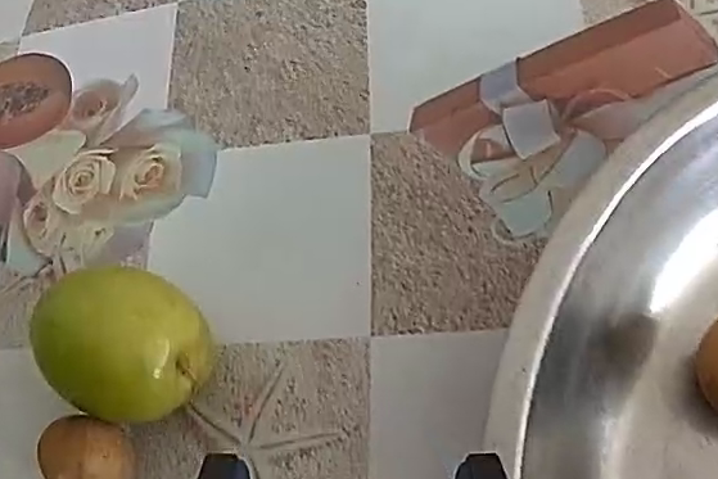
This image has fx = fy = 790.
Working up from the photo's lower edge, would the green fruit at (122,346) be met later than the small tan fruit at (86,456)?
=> yes
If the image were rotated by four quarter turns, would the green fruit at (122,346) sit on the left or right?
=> left
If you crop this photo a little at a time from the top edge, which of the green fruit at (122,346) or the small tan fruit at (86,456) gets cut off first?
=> the green fruit
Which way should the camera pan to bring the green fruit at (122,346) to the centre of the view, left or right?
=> left
